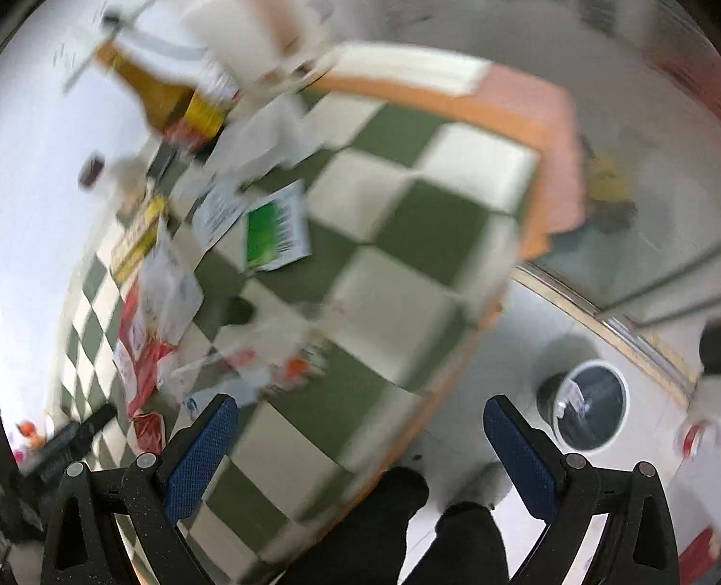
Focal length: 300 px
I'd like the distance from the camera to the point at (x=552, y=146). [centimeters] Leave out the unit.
24.6

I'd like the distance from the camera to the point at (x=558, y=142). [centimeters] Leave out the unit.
24.3

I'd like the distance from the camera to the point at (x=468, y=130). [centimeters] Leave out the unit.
22.4

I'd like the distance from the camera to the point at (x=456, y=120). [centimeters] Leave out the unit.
23.0

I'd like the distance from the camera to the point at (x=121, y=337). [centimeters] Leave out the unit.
30.6

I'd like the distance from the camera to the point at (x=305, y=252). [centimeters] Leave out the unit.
24.0

